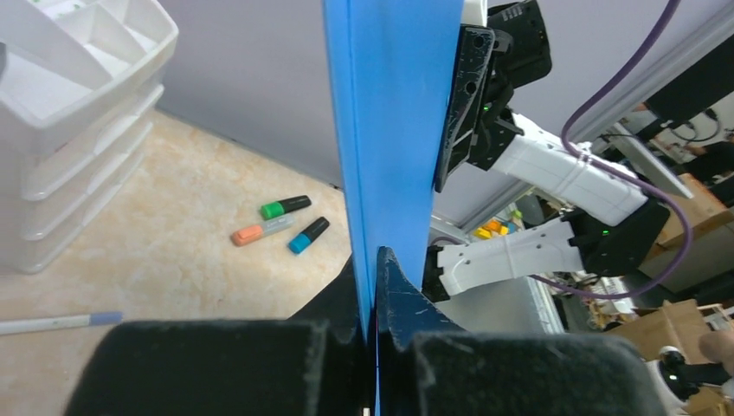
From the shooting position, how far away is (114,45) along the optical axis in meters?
0.367

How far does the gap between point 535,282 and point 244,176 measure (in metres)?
0.807

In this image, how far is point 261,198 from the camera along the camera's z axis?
0.669 meters

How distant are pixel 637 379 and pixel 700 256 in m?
4.435

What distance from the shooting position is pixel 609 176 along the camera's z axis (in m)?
0.426

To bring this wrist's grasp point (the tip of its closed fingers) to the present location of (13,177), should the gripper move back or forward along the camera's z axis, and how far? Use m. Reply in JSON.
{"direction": "forward", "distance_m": 0.160}

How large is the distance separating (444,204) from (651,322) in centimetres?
218.1

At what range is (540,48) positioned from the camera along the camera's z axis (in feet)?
1.092

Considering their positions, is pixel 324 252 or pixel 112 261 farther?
pixel 324 252

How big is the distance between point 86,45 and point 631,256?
64.0 centimetres

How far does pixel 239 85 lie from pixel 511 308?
30.74 inches

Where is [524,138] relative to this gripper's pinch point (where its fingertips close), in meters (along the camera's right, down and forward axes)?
(0.165, -0.095, 0.257)

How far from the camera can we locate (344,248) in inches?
28.10

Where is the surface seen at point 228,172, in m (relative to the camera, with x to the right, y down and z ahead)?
(-0.256, -0.064, 0.662)

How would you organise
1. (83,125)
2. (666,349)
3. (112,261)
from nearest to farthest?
(83,125)
(112,261)
(666,349)

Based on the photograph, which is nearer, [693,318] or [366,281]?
[366,281]

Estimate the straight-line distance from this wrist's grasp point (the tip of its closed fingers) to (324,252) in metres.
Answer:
0.537

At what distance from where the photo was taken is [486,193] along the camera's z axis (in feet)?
2.967

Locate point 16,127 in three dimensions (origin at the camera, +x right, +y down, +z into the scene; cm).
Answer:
(-26.6, -6.0, 27.6)

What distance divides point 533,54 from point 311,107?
1.546 ft

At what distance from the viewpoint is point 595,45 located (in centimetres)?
62.7

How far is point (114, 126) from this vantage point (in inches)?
16.14

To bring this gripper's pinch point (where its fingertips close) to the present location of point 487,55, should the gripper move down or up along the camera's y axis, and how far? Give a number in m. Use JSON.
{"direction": "up", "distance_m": 0.131}

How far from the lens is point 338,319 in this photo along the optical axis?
0.258 feet

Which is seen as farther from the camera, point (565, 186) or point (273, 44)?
point (273, 44)

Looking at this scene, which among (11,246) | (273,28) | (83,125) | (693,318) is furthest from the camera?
(693,318)

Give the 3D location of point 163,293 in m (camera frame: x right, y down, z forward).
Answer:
(-0.271, 0.110, 0.479)
